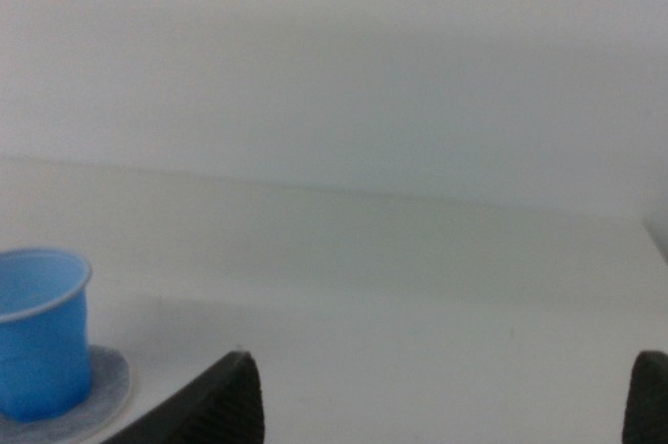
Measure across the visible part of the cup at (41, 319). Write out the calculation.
True size ≈ 9.4 cm
Opposite edges: (41, 249), (41, 419)
Apparent size = 419 - 249 = 170 px
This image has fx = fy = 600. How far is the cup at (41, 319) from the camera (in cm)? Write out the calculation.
Depth = focal length × true size / apparent size = 600 × 9.4 / 170 = 33.2 cm
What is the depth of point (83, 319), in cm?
33.0
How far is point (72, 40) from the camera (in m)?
0.598
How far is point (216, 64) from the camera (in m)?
0.597
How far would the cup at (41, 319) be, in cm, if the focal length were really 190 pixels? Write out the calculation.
Depth = focal length × true size / apparent size = 190 × 9.4 / 170 = 10.5 cm
